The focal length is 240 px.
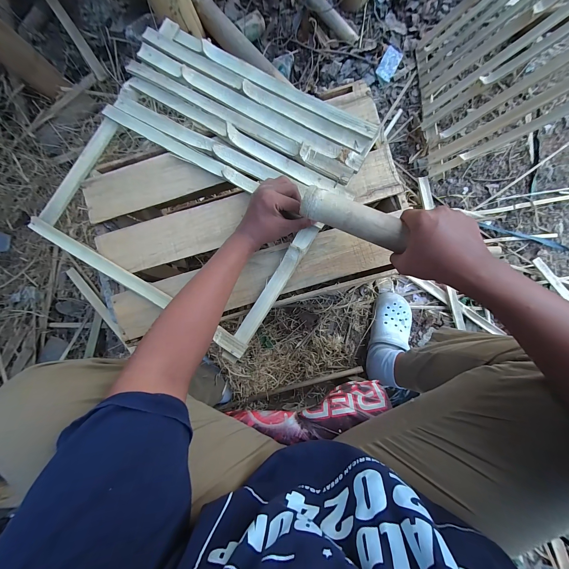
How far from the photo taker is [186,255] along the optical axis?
46.1 cm

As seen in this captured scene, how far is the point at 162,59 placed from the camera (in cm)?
46.2

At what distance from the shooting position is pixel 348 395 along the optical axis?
0.54 metres

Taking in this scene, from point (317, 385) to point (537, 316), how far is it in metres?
0.61

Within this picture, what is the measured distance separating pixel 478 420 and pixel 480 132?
70.6 cm

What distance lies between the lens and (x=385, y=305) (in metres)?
0.70

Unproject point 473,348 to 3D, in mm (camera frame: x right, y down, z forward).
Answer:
(314, 107, 398)

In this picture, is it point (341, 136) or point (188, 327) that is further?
point (341, 136)

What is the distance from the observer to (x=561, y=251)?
2.314 feet

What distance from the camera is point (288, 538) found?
21.5 cm

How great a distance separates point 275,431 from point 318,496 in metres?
0.22

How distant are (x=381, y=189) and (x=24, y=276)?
113.7 centimetres

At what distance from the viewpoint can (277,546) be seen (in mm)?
210

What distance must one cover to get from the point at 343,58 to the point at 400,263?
0.86m

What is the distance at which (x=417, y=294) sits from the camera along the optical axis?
74.7cm

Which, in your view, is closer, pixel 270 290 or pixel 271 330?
pixel 270 290

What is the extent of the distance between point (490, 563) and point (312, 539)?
0.14 m

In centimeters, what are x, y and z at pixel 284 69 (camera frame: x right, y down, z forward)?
(0.1, -70.6, 78.6)

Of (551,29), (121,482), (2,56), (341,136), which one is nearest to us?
(121,482)

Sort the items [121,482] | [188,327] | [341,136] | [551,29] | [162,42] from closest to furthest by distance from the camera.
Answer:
[121,482], [188,327], [341,136], [162,42], [551,29]

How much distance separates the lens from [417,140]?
2.510 ft

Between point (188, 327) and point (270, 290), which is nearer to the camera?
point (188, 327)

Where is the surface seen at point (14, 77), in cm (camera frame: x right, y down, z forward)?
(-92.8, -71.1, 82.1)
